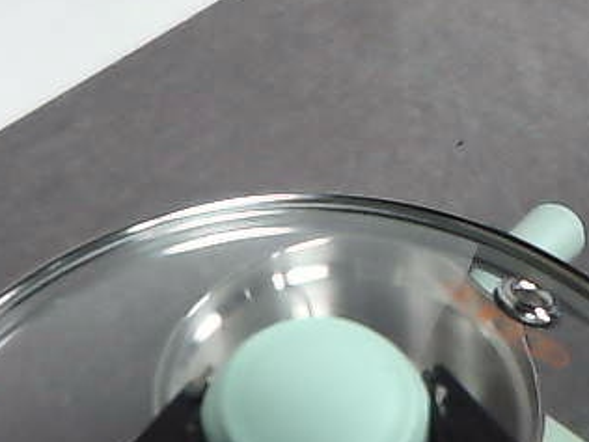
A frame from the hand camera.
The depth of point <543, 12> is 75.6 cm.
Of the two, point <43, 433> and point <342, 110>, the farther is point <342, 110>.
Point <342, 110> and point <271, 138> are 6.5 cm apart.
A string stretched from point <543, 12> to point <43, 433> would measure 68.6 cm.
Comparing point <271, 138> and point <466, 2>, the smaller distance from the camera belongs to point <271, 138>.
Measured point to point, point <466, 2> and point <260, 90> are 22.3 cm apart.
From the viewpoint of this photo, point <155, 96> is 69.5 cm away.
